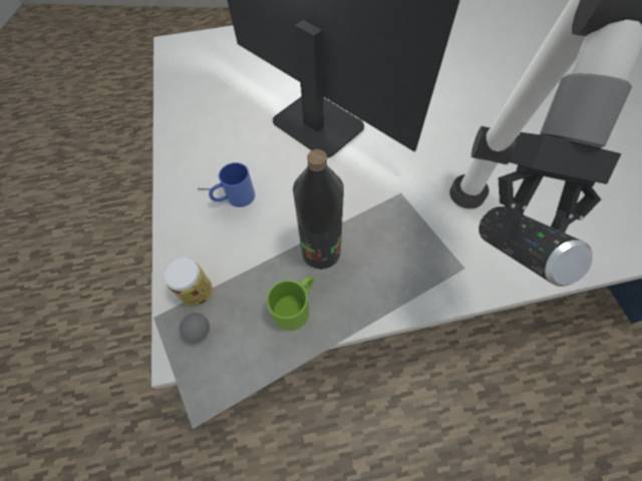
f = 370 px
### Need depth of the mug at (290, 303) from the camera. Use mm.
Close to 766 mm.

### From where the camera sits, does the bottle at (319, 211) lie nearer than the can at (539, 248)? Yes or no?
no

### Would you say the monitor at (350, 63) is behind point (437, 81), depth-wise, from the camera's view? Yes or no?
no

